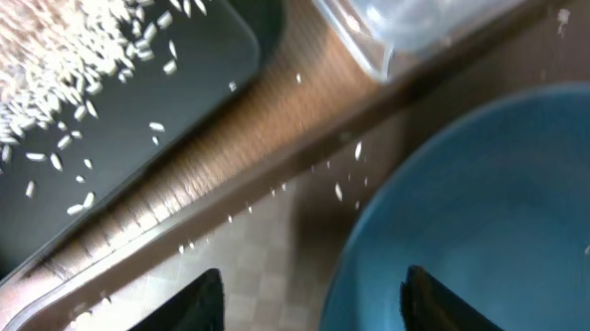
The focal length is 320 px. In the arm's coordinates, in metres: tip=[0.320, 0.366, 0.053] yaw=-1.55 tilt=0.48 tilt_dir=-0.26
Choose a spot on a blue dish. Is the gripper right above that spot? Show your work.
Blue dish: at (503, 202)
Where the gripper would land: (290, 254)
Error right in the picture ≈ 0.104 m
Error up in the picture ≈ 0.026 m
Picture right, in the arm's axes = (cos(yaw), sin(yaw)) = (cos(-1.55), sin(-1.55)) = (0.021, -1.000)
Picture up, in the arm's axes = (-sin(yaw), cos(yaw)) = (1.000, 0.021)
Move = error right * picture right + error up * picture up = 0.104 * (0.021, -1.000) + 0.026 * (1.000, 0.021) = (0.028, -0.103) m
Target = tip + move = (0.320, 0.366) + (0.028, -0.103) = (0.348, 0.263) m
Length of the move = sqrt(0.028^2 + (-0.103)^2) = 0.107 m
Lined up (within 0.02 m)? 0.107 >= 0.02, so no
